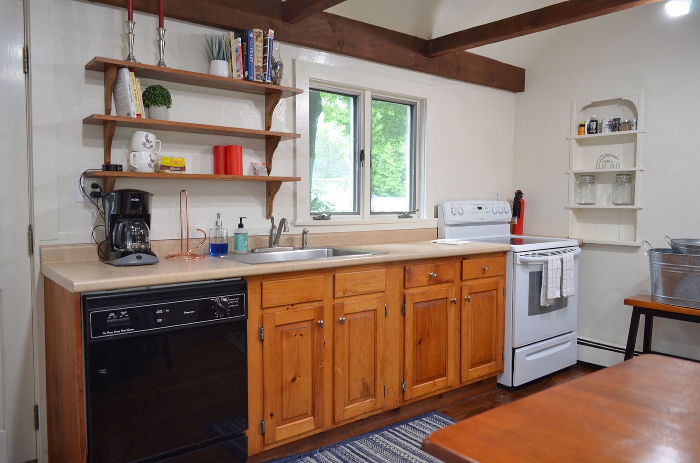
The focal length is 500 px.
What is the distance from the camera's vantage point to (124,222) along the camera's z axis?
2.08 metres

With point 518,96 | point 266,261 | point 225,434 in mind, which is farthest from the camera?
point 518,96

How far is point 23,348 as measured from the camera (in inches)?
85.5

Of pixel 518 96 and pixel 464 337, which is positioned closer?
pixel 464 337

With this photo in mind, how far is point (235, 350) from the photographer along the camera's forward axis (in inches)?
79.8

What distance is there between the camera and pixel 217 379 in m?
1.97

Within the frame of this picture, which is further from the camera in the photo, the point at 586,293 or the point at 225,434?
the point at 586,293

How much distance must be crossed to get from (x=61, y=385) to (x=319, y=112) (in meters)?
2.03

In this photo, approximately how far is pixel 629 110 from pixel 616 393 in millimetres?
3209

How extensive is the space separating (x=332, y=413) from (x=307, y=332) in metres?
0.44

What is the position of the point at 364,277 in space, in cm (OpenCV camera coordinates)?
(7, 23, 249)

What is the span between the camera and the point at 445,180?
3.78 metres

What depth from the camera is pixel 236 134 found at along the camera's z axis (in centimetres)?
265

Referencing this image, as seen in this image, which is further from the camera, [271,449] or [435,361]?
[435,361]

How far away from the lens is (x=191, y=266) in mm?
2064

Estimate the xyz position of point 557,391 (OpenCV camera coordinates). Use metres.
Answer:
(0.42, 0.33, 1.02)

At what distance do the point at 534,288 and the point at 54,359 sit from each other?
8.83 ft

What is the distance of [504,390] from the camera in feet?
10.6

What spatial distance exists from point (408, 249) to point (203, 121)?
1.31 metres

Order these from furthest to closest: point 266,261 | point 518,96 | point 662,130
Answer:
point 518,96
point 662,130
point 266,261

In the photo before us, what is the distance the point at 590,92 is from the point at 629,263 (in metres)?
1.30

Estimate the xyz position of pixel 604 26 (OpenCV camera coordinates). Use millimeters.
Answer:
(1857, -1498, 3656)

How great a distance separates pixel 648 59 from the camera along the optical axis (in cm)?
344
